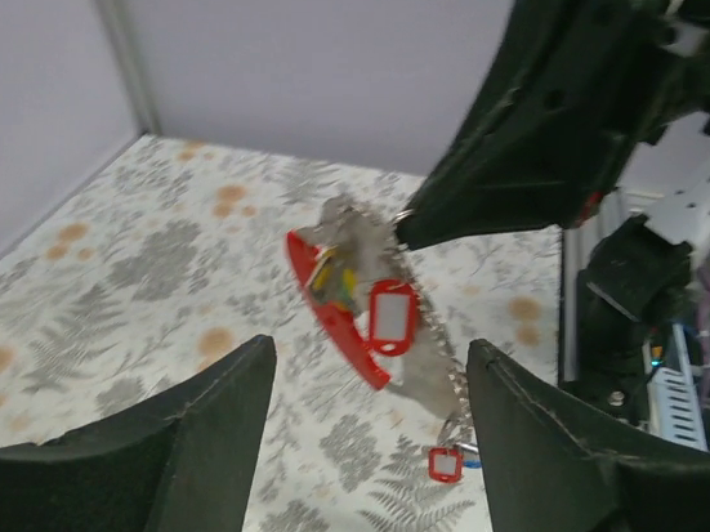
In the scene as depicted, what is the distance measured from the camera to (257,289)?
0.617 m

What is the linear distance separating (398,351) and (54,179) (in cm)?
73.2

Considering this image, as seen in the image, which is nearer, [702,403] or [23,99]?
[702,403]

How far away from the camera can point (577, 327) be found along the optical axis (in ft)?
1.816

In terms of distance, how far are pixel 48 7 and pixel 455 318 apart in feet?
2.252

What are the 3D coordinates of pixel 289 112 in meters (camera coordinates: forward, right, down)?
(0.841, -0.108, -0.252)

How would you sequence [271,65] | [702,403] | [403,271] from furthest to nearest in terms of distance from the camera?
[271,65] > [702,403] > [403,271]

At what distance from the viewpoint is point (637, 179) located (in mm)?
754

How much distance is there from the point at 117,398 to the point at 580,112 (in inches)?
19.38

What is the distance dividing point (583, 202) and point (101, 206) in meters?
0.708

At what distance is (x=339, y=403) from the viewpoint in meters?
0.498

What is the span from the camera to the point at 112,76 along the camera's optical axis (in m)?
0.842

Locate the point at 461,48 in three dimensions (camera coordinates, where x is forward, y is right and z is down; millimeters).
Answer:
(701, 149, -303)

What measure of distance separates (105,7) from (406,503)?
0.818 metres

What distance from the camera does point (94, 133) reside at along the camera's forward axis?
82.6 centimetres

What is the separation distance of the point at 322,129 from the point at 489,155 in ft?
2.221

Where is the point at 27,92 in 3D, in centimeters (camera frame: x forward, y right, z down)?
(69.9, -44.1, -23.4)

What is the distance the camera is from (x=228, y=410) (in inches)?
4.17

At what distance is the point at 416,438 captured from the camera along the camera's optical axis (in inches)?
18.43

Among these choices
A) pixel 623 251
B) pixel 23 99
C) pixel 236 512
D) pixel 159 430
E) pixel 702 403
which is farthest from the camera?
pixel 23 99

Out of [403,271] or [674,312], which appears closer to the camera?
[403,271]

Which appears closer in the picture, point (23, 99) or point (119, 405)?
point (119, 405)

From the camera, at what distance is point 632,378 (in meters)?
0.495
